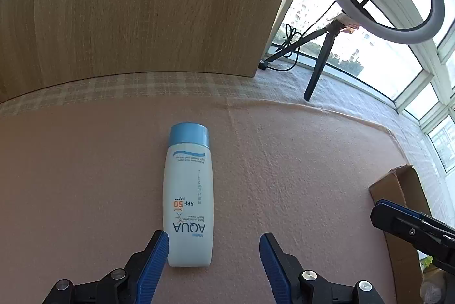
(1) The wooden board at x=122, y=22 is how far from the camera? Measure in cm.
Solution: The wooden board at x=122, y=22 sits about 19.3 cm away.
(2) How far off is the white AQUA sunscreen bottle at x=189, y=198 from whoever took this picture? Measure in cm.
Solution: It's 15.0 cm away.
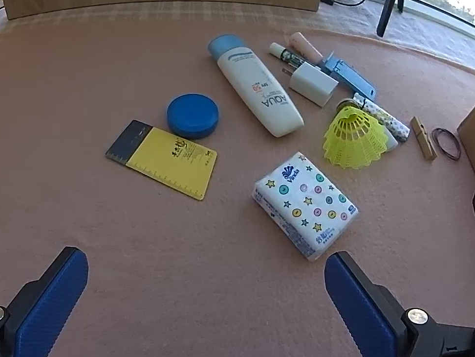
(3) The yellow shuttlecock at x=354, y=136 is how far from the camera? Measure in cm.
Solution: The yellow shuttlecock at x=354, y=136 sits about 25.6 cm away.
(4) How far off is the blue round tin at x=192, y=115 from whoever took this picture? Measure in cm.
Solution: It's 28.1 cm away.
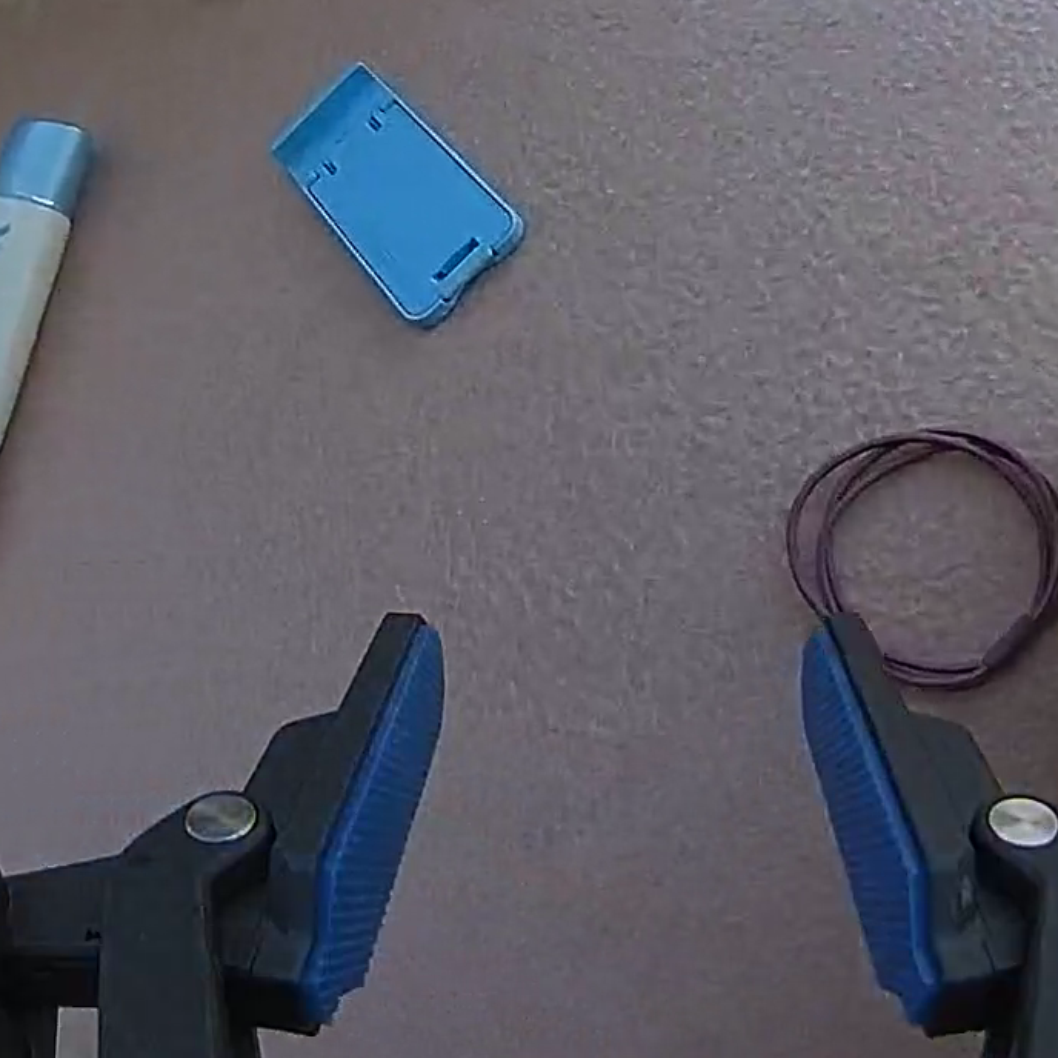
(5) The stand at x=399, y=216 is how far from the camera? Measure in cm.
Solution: The stand at x=399, y=216 sits about 22.7 cm away.
